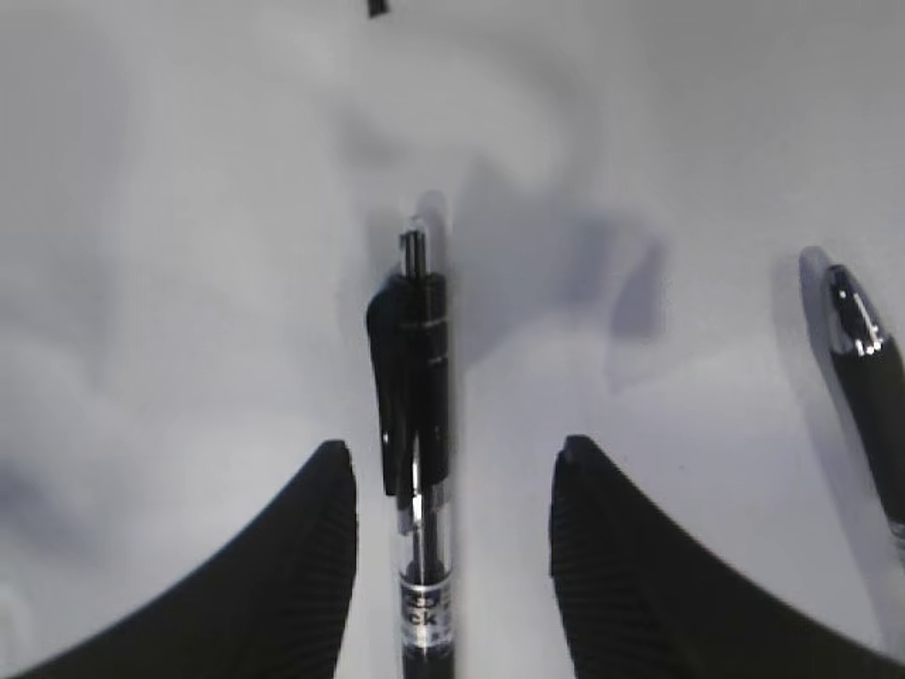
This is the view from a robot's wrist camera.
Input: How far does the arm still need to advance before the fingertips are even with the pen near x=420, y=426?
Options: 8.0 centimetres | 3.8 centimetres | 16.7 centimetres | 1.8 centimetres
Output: 1.8 centimetres
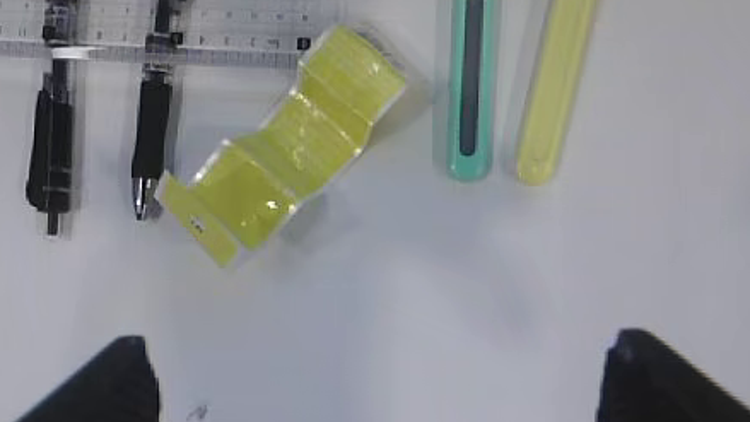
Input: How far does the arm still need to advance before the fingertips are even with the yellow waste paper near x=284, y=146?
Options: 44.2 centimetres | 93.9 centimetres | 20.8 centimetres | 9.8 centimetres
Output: 20.8 centimetres
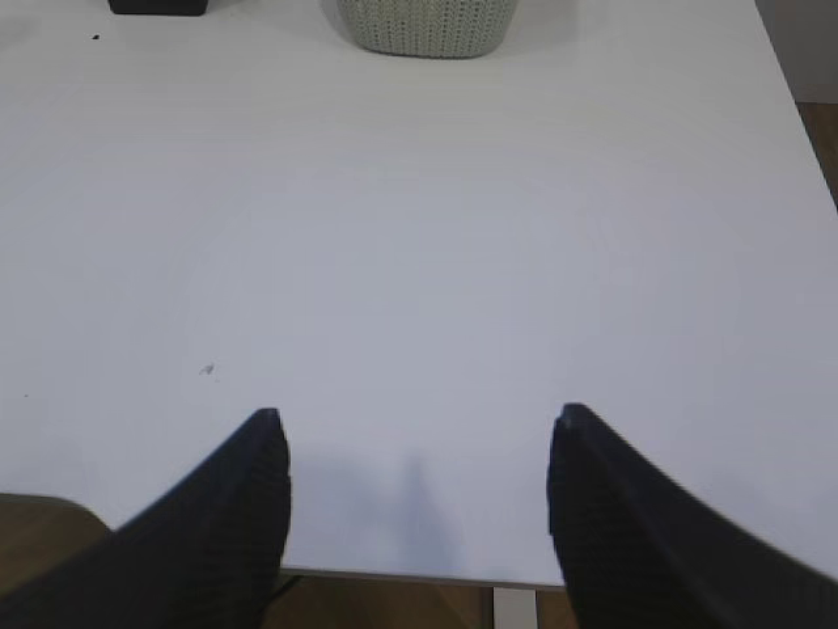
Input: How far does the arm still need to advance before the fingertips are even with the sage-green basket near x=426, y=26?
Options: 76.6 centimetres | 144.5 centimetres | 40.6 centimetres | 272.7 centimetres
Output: 40.6 centimetres
